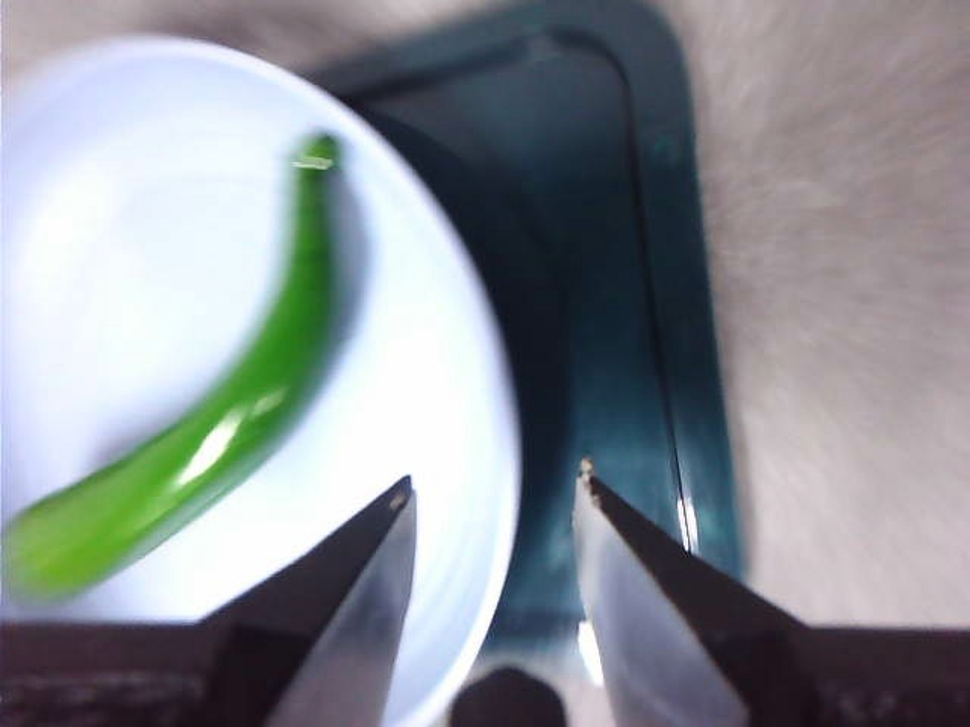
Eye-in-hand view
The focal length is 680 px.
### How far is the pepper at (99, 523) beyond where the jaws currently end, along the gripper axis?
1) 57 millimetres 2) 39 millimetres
1)

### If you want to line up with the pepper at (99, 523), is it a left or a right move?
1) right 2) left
2)

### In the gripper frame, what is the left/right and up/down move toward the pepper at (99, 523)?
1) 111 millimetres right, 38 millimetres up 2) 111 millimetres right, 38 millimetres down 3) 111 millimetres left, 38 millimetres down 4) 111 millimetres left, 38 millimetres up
3)

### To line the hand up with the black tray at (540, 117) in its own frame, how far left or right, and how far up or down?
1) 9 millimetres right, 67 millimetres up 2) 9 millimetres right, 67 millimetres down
1)

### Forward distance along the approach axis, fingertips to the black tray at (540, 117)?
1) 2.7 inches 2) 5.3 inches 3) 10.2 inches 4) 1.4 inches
1)

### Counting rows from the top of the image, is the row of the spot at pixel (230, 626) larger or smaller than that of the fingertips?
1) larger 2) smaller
1)

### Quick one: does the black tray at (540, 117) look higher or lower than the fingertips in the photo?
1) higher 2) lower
1)

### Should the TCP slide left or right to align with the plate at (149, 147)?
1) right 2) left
2)

